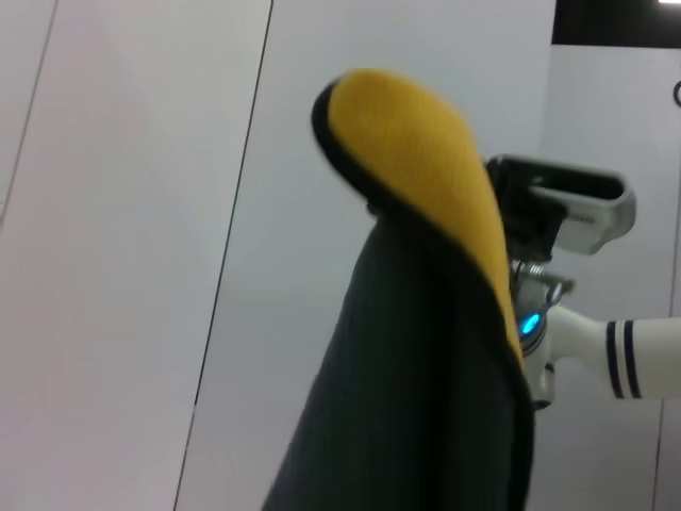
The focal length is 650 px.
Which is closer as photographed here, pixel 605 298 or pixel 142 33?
pixel 142 33

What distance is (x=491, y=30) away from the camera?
88.9cm

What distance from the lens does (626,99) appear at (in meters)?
1.430

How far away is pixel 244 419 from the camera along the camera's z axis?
0.824 metres

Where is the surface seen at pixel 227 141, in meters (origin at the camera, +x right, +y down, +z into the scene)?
(-0.139, -0.154, 0.851)

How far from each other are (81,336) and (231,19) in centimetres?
45.4

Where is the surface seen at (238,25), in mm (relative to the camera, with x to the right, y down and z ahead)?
(-124, -307, 856)

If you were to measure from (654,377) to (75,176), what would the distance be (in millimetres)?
510

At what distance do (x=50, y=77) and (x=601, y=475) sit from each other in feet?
3.868

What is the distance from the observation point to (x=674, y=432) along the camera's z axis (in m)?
1.237

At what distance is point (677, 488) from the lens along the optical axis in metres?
1.214

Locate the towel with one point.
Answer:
(427, 318)

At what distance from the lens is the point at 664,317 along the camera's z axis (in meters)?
1.296

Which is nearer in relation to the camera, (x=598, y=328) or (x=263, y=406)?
(x=598, y=328)

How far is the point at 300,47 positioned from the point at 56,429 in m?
0.593

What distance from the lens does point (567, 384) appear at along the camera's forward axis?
1.294 metres

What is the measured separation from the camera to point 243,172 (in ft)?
2.914

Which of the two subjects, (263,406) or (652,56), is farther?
(652,56)
